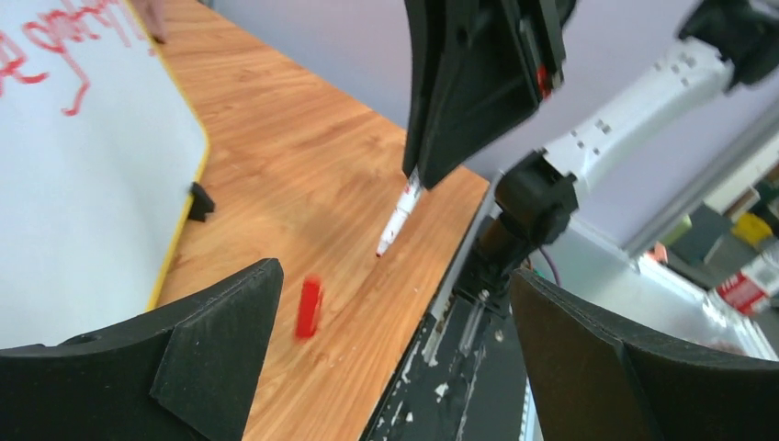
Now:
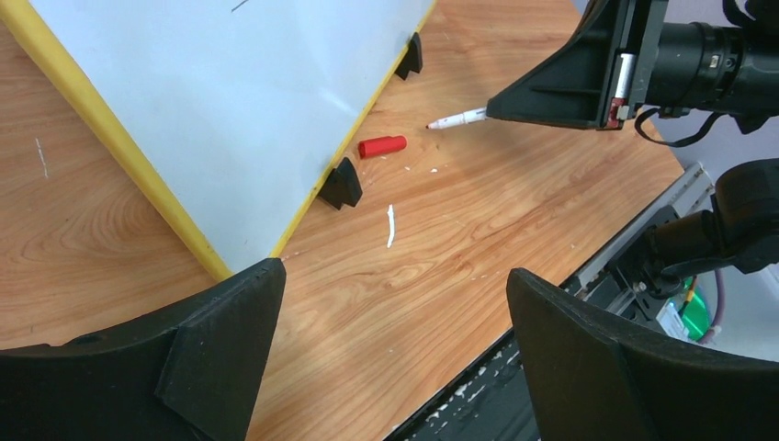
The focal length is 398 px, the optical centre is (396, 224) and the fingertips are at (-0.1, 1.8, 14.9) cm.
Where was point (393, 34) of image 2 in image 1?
[173, 190]
